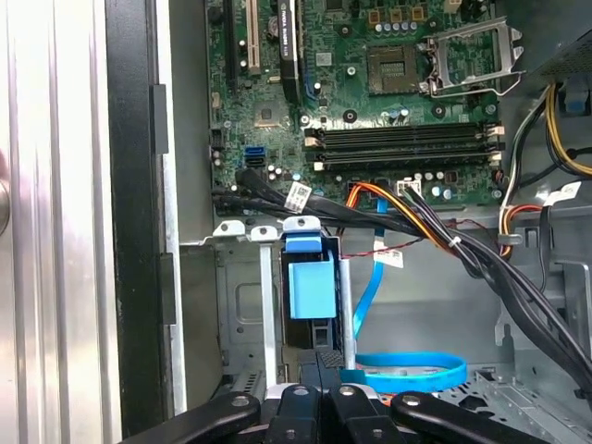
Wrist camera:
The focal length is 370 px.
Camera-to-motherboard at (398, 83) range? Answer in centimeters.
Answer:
31
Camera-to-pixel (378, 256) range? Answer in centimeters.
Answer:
26
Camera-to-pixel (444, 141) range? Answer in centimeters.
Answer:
30
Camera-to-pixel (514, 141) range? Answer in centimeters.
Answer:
30
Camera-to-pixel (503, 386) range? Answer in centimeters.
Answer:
30
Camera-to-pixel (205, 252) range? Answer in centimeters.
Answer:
30
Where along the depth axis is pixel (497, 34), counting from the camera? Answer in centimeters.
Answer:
29
